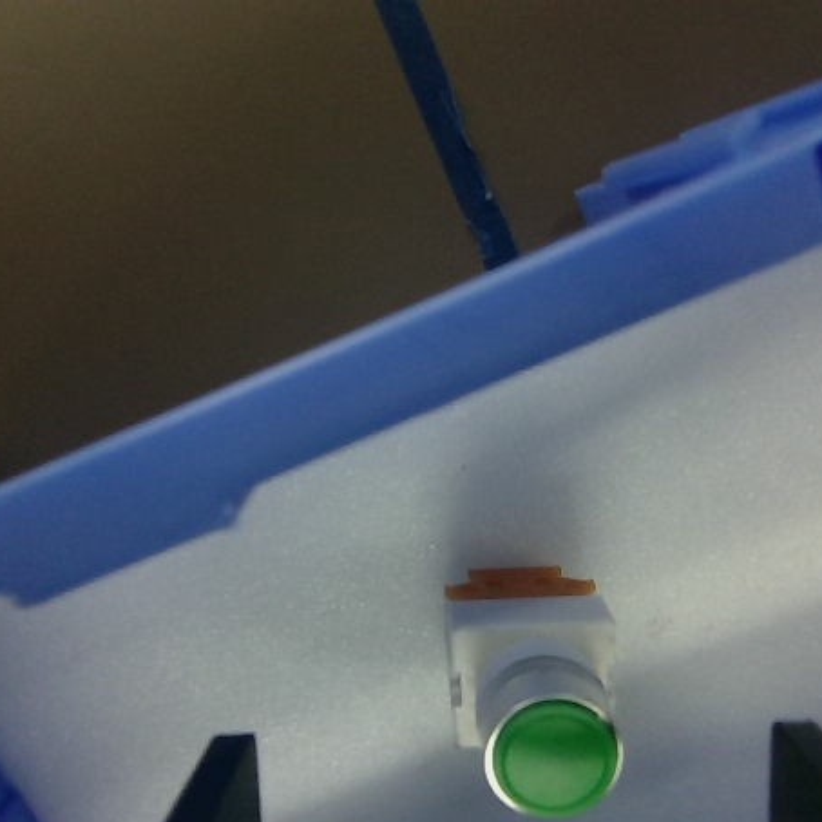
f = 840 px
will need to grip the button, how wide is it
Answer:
About 1.1 inches.
